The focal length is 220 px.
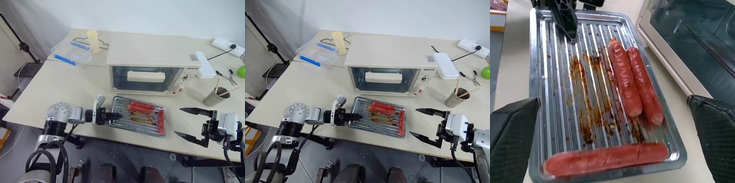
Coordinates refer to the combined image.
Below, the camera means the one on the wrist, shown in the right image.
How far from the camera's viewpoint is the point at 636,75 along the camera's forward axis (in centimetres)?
27.1

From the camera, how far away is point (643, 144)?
21.1 cm

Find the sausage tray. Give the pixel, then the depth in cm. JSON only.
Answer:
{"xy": [557, 80], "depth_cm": 25.4}

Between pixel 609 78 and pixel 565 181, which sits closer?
pixel 565 181

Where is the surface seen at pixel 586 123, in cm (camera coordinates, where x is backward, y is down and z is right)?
(-23.5, 3.4, -2.7)

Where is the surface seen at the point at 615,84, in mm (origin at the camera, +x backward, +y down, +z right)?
(-274, -8, 4)

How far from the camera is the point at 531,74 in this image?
232 millimetres

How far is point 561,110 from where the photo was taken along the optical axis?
0.235 m

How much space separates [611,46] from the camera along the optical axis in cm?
29.6

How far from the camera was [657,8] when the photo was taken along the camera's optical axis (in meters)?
0.363

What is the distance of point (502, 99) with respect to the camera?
0.785ft

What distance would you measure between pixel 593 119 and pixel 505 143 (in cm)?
17.5

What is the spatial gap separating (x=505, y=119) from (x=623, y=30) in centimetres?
28.2

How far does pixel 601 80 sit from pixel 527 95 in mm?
90

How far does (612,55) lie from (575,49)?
0.049 m

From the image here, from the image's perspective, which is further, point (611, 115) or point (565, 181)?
point (611, 115)

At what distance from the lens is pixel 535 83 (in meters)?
0.229

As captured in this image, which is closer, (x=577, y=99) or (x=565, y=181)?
(x=565, y=181)
